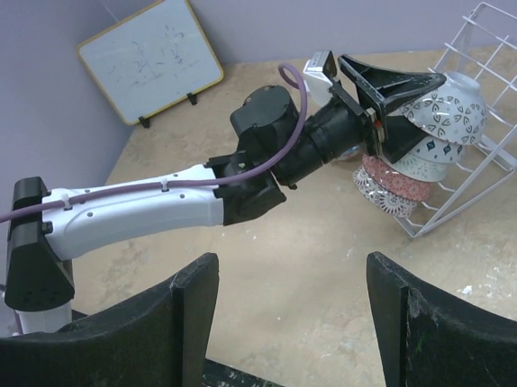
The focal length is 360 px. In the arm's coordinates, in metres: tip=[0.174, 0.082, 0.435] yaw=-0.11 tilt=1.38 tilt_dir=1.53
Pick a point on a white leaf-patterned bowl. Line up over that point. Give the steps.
White leaf-patterned bowl: pixel (448, 112)
Going straight down, the gripper lands at: (396, 358)
Offset right in the image ≈ 0.116 m
Offset up in the image ≈ 0.254 m
Image right, in the arm's axes = (cos(yaw), sin(yaw)) = (cos(-0.11), sin(-0.11)) = (0.994, -0.110)
Image up, in the arm's axes = (-sin(yaw), cos(yaw)) = (0.110, 0.994)
Move = offset right × image right + offset up × image up = 0.116 × (0.994, -0.110) + 0.254 × (0.110, 0.994) = (0.143, 0.240) m
Target = tip + move = (0.174, 0.082) + (0.143, 0.240) = (0.317, 0.322) m
Distance to move = √(0.143² + 0.240²) = 0.279 m
Lined up before moving (within 0.02 m)? 0.279 ≥ 0.02, so no
